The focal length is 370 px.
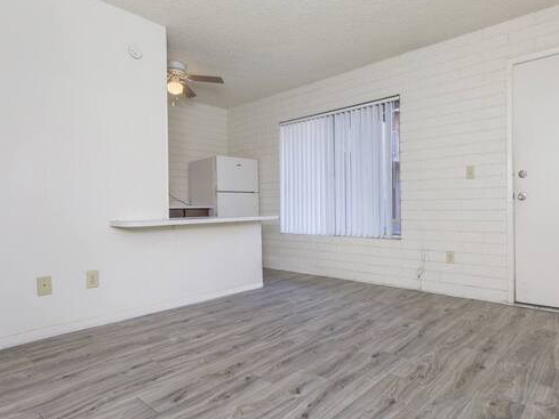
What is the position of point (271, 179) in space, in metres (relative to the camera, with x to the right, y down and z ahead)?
(-0.10, -0.41, 5.20)

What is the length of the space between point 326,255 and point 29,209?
9.96ft

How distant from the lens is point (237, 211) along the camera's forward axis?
197 inches

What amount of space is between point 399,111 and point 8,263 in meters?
3.54

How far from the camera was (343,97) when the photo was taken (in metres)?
4.29

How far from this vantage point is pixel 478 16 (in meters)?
2.99

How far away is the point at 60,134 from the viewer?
2.63 metres

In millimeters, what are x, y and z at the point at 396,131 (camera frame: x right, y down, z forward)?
(1237, -820, 3860)

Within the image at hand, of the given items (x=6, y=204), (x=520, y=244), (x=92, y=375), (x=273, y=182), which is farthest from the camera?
(x=273, y=182)

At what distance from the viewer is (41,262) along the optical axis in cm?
254

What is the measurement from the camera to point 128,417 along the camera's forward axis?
1.54m

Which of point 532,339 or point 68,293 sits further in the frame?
point 68,293

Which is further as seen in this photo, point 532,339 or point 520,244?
point 520,244

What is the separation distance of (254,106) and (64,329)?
381 cm

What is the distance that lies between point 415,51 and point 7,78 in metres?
3.39

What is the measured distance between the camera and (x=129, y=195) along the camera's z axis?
9.83 ft

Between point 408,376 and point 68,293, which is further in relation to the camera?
point 68,293

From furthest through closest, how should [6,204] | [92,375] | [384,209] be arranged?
[384,209] > [6,204] > [92,375]

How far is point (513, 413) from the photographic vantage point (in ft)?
4.75

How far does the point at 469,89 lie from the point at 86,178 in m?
3.28

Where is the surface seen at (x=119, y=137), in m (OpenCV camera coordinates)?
(-1.24, -0.56, 2.94)

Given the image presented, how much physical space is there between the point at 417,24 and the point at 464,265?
2.17 meters

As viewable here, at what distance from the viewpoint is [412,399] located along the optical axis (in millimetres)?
1594
